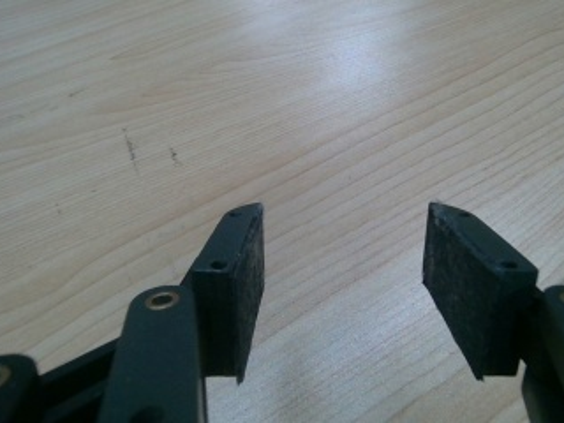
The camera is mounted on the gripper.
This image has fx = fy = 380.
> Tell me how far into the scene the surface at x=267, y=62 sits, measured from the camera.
26 centimeters
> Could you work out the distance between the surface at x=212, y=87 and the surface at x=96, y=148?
8 centimeters
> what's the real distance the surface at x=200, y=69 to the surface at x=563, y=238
23 centimeters
